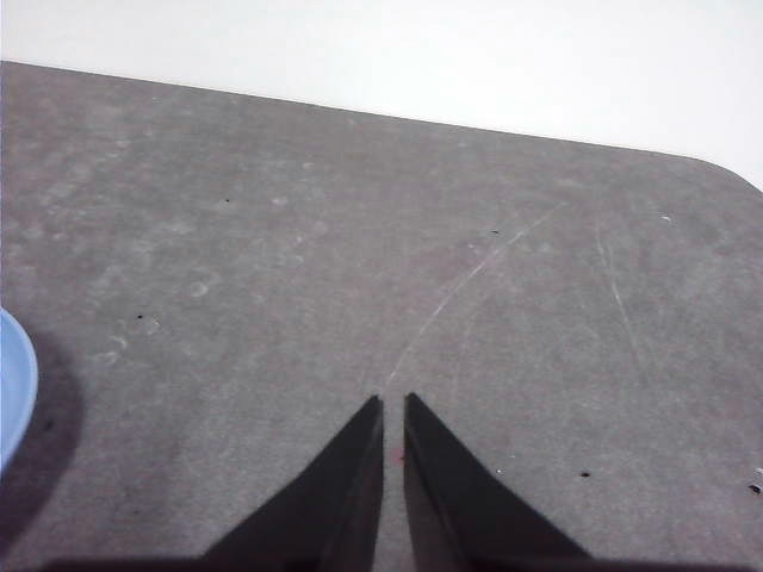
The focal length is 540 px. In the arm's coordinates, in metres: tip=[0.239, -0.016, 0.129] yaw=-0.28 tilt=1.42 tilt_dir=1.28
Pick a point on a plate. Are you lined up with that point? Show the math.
Plate: at (16, 387)
Going straight down, the gripper lands: below the image
Offset right in the image: about -0.156 m
Offset up in the image: about 0.089 m
Image right, in the arm's axes = (cos(yaw), sin(yaw)) = (cos(-0.28), sin(-0.28)) = (0.961, -0.276)
Image up, in the arm's axes = (-sin(yaw), cos(yaw)) = (0.276, 0.961)
Move = offset right * image right + offset up * image up = -0.156 * (0.961, -0.276) + 0.089 * (0.276, 0.961) = (-0.125, 0.129) m
Goal = tip + move = (0.239, -0.016) + (-0.125, 0.129) = (0.114, 0.113) m
Length of the move = sqrt((-0.125)^2 + 0.129^2) = 0.180 m
Lined up (within 0.02 m)? 0.180 >= 0.02, so no
